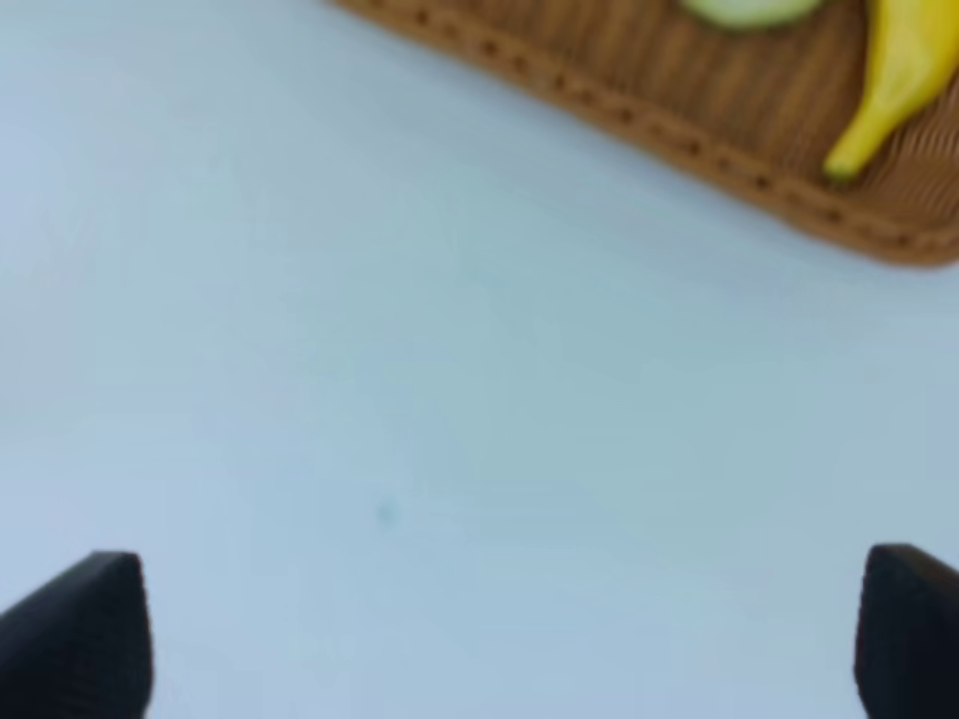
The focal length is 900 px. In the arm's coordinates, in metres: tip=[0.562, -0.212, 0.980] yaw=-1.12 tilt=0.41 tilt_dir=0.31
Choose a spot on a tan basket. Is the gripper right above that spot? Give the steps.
Tan basket: pixel (746, 111)
Where the gripper would land: (450, 452)
Gap right in the image: about 0.113 m
Gap up in the image: about 0.131 m
Image right, in the arm's axes = (cos(yaw), sin(yaw)) = (cos(-1.12), sin(-1.12)) = (0.436, -0.900)
Image up, in the arm's axes = (-sin(yaw), cos(yaw)) = (0.900, 0.436)
Move = gap right * image right + gap up * image up = 0.113 * (0.436, -0.900) + 0.131 * (0.900, 0.436) = (0.167, -0.045) m
New position = tip + move = (0.562, -0.212) + (0.167, -0.045) = (0.729, -0.257) m
Length of the move = sqrt(0.167^2 + (-0.045)^2) = 0.173 m
Lined up (within 0.02 m)? 0.173 >= 0.02, so no
